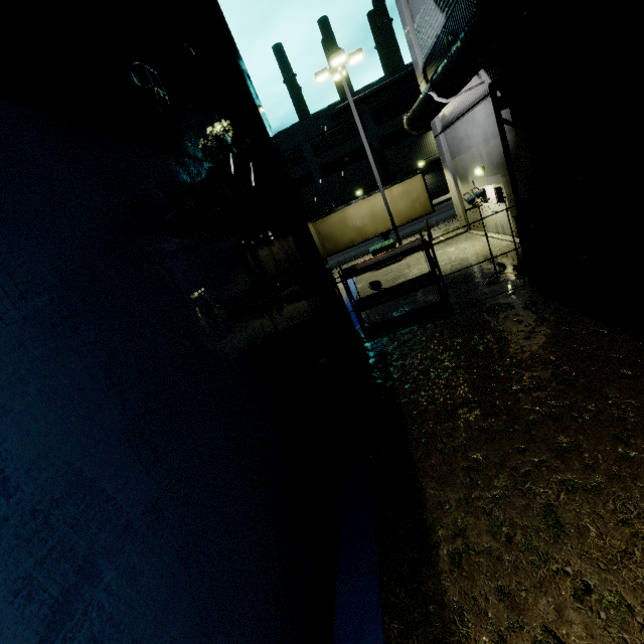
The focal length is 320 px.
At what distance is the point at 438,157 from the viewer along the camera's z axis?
39.1 metres

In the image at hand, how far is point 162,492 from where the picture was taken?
6.35 ft

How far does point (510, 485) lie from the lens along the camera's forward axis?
12.8ft

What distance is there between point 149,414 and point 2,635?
1.06 m

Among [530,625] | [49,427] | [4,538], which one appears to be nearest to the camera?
[4,538]

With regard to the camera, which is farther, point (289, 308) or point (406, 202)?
point (406, 202)

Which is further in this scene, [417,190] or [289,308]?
[417,190]

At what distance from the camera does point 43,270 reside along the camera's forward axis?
68.4 inches

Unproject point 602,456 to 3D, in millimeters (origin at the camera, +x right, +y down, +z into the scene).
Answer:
(3272, 1569, 3760)

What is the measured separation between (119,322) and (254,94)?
7640 millimetres

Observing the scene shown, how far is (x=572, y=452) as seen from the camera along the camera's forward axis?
13.0 ft

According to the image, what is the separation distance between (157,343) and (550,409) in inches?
204

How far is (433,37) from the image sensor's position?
42.8 ft

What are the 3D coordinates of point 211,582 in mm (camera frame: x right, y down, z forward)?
(-698, 1647, 2039)

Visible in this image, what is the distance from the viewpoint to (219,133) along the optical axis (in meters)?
5.63

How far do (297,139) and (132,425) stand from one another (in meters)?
44.3

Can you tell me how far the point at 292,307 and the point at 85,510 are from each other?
4654 millimetres

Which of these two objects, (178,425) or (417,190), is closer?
(178,425)

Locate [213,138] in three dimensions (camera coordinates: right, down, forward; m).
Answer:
(-1.75, -2.98, 5.22)

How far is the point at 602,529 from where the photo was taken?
123 inches

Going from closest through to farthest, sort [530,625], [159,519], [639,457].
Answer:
1. [159,519]
2. [530,625]
3. [639,457]

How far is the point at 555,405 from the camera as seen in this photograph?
4688 millimetres

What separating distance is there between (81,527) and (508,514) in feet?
13.2
